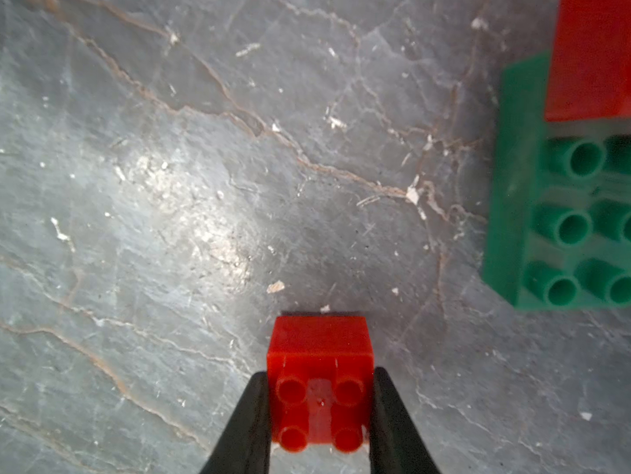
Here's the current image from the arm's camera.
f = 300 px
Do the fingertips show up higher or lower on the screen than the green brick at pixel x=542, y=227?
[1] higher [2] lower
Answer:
2
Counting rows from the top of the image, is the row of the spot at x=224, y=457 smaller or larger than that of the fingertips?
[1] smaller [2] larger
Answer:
2
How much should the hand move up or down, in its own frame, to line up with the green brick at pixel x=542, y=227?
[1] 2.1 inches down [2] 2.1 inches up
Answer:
2
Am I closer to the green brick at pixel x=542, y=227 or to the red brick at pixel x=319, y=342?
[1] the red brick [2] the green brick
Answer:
1
